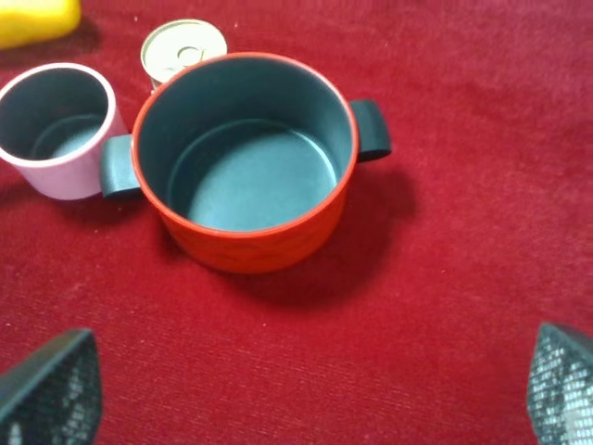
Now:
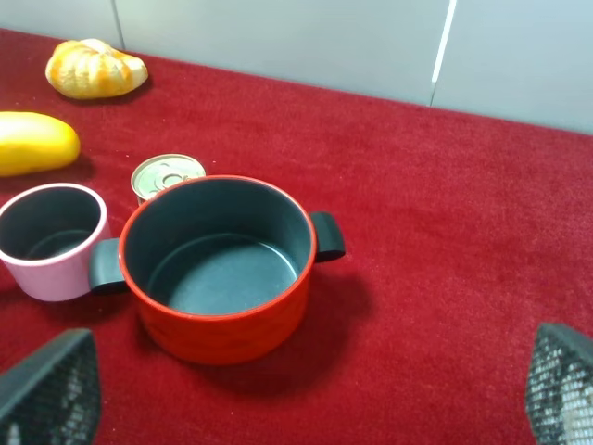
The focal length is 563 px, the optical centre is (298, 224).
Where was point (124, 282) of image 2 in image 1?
[140, 190]
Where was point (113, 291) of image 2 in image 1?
[129, 197]
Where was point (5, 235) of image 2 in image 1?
[6, 127]
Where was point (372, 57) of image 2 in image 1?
out of view
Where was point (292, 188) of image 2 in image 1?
[328, 60]
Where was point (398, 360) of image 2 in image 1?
[445, 268]
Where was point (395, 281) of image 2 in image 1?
[445, 176]
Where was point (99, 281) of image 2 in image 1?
[113, 187]
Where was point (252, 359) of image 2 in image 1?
[285, 267]
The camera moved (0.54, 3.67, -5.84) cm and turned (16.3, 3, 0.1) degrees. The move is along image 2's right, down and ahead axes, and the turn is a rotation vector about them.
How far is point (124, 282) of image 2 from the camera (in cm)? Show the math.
Same point in image 1: (140, 190)
Lens distortion: small
Corrected for the turn = (140, 190) rotated by (-16.3, -3, -0.1) degrees = (103, 354)
Parallax in y = 354 − 282 = 72 px
Pixels from centre = 354 − 224 = 130 px
Depth = (focal length × move down − pixels from centre × move ahead) / parallax = (563 × 3.67 − 130 × (-5.84)) / 72 = (2066.21 − (-759.2)) / 72 = 2825.41 / 72 = 39.2 cm
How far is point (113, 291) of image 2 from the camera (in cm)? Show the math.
Same point in image 1: (129, 197)
Lens distortion: small
Corrected for the turn = (129, 197) rotated by (-16.3, -3, -0.1) degrees = (91, 361)
Parallax in y = 361 − 291 = 70 px
Pixels from centre = 361 − 224 = 137 px
Depth = (focal length × move down − pixels from centre × move ahead) / parallax = (563 × 3.67 − 137 × (-5.84)) / 70 = (2066.21 − (-800.08)) / 70 = 2866.29 / 70 = 40.9 cm
